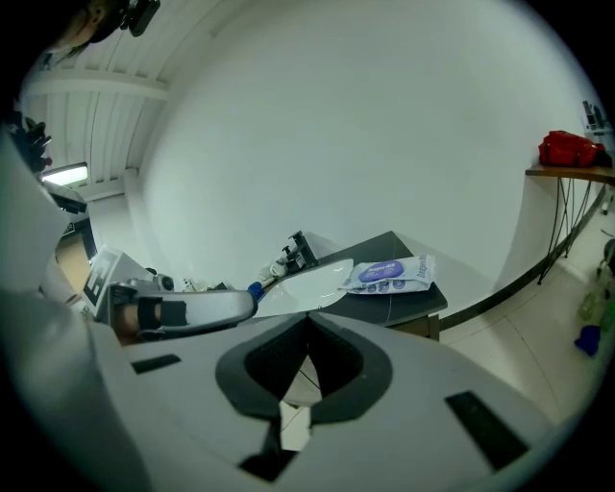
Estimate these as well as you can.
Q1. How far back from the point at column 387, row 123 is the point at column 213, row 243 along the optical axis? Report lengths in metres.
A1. 0.500 m.

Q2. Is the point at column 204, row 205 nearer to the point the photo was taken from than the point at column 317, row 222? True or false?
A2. False.

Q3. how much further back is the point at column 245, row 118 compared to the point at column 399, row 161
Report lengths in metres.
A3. 0.107 m.

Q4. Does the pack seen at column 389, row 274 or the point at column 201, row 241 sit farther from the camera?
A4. The point at column 201, row 241.

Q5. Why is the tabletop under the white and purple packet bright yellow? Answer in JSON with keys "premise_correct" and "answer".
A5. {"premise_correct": false, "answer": "The tabletop under the packet isn't yellow; it is dark grey or black."}

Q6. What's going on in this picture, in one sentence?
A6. A fisheye view over a gripper shows a dark table against a plain wall, holding a white tray and a soft plastic packet, with another table off to the right.

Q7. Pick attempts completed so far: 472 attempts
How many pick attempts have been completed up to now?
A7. 472 attempts

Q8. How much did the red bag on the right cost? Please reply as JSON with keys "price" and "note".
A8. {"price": null, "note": "The photo doesn't show what the red bag cost, so I can't tell."}

